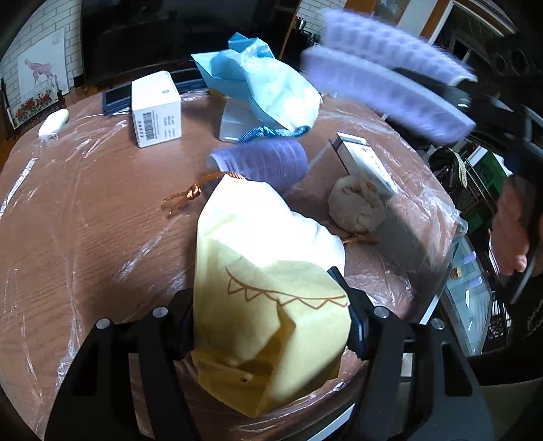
dist the point at (359, 320) to the point at (230, 240)? I need it in cm. Answer: 6.5
Estimate the distance between the camera and the point at (425, 151). I need it in cm. Answer: 249.1
Give me the depth of the point at (358, 327). I need it in cm. Answer: 6.7
Which sits closer to the camera, the point at (364, 251) or the point at (353, 314), in this frame? Answer: point at (353, 314)
